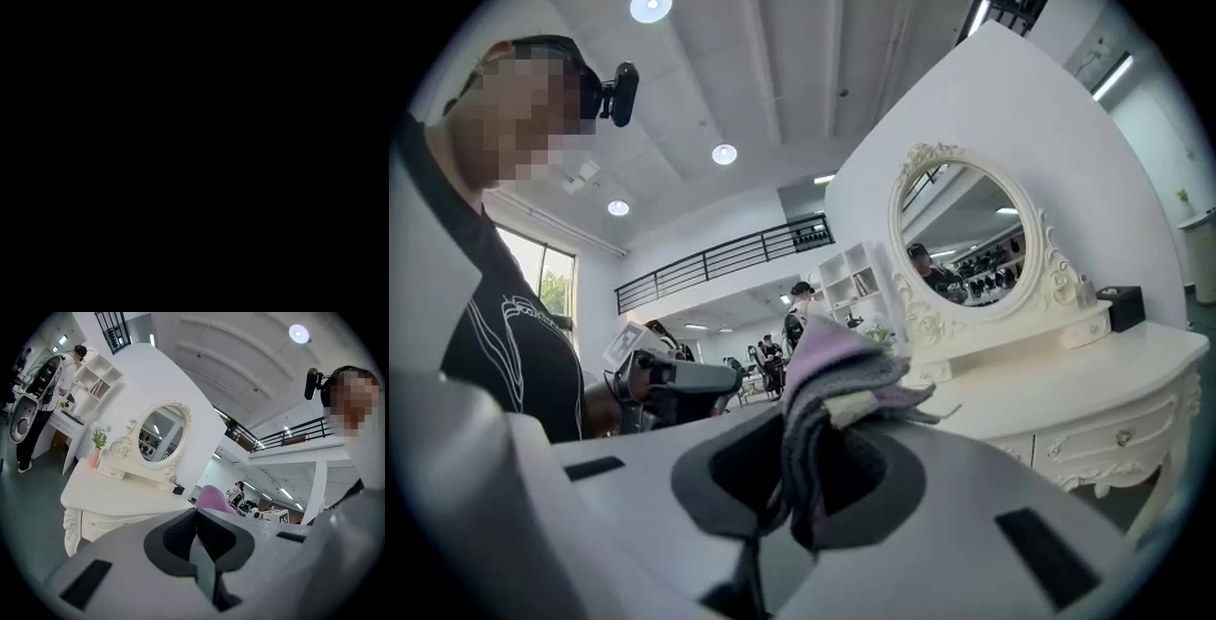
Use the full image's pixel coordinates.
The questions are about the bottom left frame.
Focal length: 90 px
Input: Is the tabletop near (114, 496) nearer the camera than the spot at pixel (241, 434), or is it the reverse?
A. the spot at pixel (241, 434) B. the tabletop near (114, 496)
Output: B
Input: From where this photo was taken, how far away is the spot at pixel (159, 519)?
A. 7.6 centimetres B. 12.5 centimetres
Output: A
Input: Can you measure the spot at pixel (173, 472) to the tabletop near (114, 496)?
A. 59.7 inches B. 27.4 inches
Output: B
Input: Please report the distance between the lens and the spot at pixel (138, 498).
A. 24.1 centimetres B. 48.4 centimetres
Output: B
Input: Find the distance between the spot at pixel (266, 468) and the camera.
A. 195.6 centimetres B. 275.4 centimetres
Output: B
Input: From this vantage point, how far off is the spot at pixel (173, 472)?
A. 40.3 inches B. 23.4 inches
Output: A
